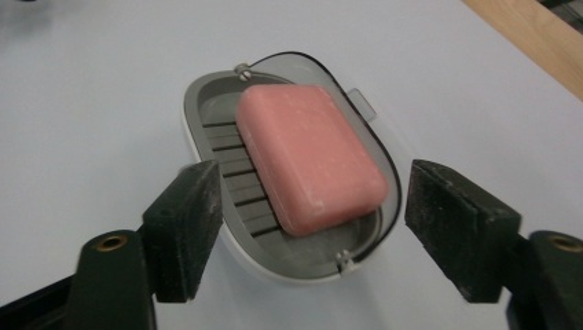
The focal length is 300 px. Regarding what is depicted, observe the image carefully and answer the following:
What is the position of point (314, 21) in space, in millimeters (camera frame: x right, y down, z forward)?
(21, -129, 268)

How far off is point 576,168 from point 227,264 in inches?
8.84

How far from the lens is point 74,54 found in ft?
0.91

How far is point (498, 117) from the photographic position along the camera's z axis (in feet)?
0.68

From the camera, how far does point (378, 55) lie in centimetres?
24.2

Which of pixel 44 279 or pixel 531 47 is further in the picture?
pixel 531 47

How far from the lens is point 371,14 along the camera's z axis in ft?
0.87

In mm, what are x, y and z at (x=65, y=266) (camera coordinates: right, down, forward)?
(-139, 62, 182)

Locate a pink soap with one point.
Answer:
(311, 157)

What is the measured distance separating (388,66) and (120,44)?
0.24 metres

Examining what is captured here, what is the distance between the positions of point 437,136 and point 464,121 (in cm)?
2.3

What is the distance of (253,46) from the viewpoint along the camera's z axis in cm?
26.1

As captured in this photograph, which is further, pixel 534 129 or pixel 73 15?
pixel 73 15

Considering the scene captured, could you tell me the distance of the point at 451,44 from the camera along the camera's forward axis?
0.792 ft

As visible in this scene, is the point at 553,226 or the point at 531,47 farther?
the point at 531,47

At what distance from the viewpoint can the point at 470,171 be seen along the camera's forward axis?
19.1 centimetres

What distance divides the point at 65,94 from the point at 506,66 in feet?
1.18

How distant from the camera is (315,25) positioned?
10.46 inches

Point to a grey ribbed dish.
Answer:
[227,147]
